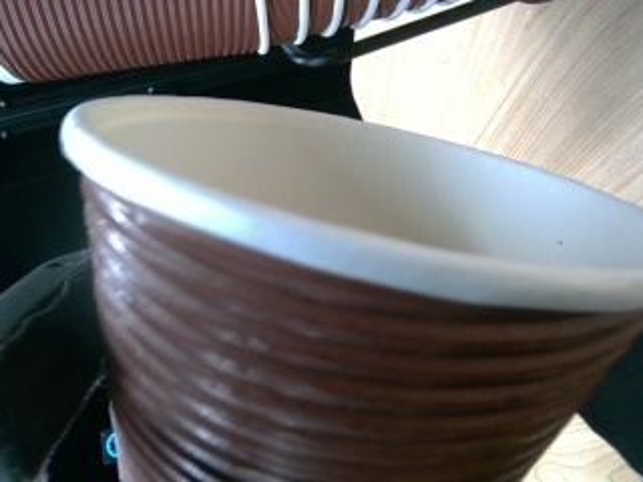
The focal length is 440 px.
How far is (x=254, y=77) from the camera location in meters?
1.373

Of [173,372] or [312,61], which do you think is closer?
[173,372]

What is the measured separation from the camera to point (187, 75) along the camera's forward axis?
4.172 feet

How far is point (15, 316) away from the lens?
0.060 meters

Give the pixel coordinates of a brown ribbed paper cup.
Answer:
(378, 352)

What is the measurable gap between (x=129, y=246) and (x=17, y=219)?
1.382 metres

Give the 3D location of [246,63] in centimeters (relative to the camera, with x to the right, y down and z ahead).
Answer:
(-23.4, -54.9, 132.9)

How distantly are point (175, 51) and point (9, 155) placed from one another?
53.95 inches

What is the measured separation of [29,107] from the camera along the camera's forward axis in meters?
1.217

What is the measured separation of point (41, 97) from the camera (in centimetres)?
124.2

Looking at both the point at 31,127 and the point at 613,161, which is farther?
the point at 31,127

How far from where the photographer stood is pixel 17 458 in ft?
0.186

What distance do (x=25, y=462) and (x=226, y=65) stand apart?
139.6 centimetres

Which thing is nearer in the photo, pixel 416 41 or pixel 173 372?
pixel 173 372

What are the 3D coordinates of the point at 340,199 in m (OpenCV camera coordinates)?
(0.006, -0.013, 0.140)

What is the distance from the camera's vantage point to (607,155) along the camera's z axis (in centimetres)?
21.4

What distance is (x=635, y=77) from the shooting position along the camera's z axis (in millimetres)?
190

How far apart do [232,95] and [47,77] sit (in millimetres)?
1244
